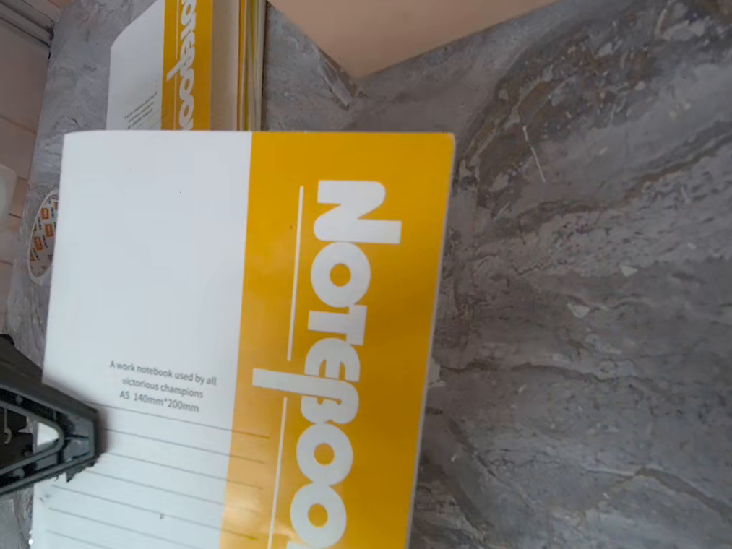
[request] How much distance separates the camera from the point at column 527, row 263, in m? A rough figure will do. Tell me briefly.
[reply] Roughly 0.21 m.
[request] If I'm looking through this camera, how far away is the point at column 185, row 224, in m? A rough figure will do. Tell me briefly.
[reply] The camera is 0.16 m from the point at column 185, row 224.
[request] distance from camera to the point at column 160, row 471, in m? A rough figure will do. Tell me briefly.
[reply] I'd say 0.16 m.
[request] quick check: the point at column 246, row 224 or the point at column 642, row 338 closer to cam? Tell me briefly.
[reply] Going with the point at column 246, row 224.
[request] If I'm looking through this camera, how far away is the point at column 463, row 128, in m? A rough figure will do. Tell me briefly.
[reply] Its depth is about 0.24 m.
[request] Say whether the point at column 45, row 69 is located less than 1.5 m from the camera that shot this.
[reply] yes
